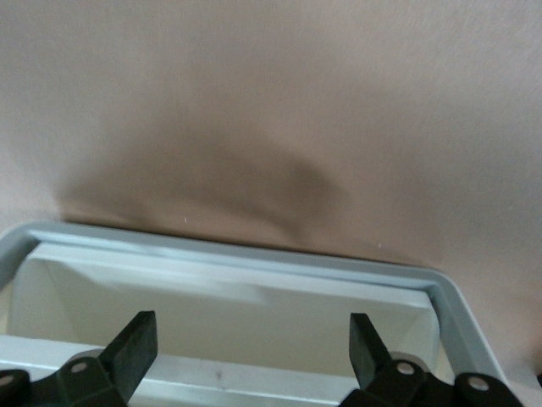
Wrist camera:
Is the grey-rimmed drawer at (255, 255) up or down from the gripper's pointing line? Move the gripper up.
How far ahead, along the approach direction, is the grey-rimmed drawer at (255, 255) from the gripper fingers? About 0.046 m, forward only.
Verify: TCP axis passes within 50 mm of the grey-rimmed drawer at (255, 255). yes
